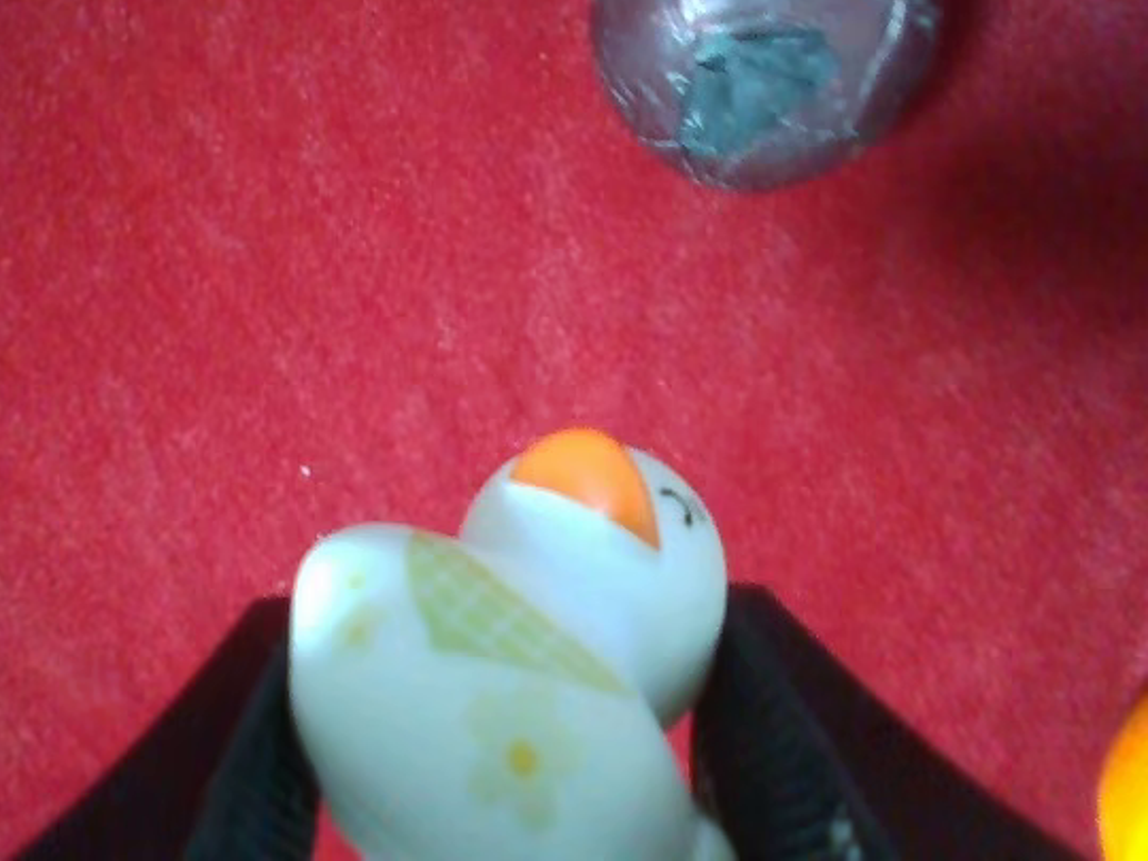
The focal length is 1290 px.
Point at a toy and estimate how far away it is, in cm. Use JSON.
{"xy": [494, 679], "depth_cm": 9.3}
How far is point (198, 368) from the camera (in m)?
0.290
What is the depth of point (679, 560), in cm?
10.7
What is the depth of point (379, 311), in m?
0.280
